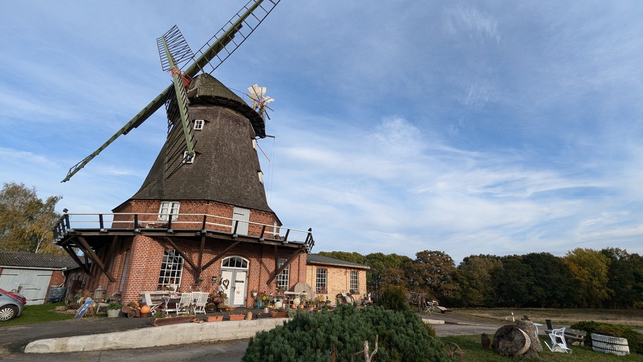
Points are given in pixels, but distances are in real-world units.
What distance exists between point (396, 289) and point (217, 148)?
13048 millimetres

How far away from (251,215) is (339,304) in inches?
449

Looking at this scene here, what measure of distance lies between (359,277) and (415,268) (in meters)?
19.0

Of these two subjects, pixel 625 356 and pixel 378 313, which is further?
pixel 625 356

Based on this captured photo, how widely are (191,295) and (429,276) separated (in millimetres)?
34327

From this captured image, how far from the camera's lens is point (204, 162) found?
17.1 meters

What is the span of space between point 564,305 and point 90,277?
2168 inches

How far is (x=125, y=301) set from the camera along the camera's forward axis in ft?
40.8

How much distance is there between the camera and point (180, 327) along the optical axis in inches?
357

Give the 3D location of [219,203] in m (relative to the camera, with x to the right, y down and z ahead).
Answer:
(-5.24, 1.13, 15.34)

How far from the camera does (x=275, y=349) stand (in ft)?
14.3

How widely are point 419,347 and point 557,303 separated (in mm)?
50755

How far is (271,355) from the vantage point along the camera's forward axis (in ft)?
14.1

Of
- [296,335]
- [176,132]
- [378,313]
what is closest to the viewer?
[296,335]

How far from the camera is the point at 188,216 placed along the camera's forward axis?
1495 cm

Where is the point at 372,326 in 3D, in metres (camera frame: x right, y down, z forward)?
(0.94, 2.66, 5.48)

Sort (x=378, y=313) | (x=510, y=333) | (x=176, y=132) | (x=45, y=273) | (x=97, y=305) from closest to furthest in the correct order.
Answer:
(x=378, y=313), (x=510, y=333), (x=97, y=305), (x=176, y=132), (x=45, y=273)

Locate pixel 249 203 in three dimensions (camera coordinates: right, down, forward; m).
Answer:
(-4.06, 1.27, 16.73)

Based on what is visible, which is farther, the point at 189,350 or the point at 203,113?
the point at 203,113

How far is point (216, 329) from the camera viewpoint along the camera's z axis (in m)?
9.72

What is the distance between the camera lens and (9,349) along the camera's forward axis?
7.51 m

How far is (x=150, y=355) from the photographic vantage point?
7.64 m
